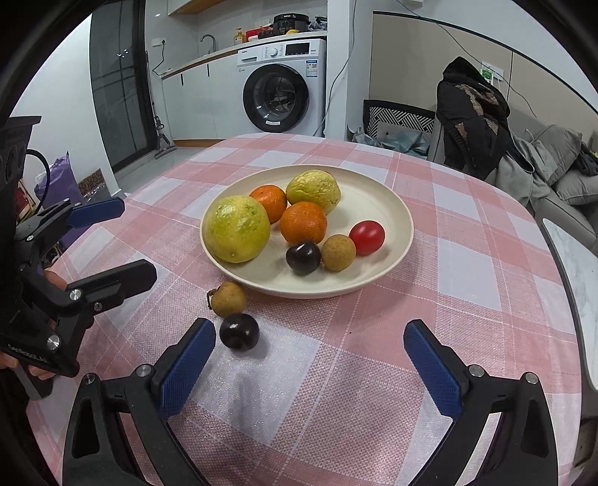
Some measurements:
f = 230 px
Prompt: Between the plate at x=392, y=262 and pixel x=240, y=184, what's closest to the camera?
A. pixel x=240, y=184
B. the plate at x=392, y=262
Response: B

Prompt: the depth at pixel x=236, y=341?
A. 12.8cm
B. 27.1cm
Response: A

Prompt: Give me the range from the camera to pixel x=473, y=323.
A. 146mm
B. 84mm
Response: A

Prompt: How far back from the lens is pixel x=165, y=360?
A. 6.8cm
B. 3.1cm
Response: A

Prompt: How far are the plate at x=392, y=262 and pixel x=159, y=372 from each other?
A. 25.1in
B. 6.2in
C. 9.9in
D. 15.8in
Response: B

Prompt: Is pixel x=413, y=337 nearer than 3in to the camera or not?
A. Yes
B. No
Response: B

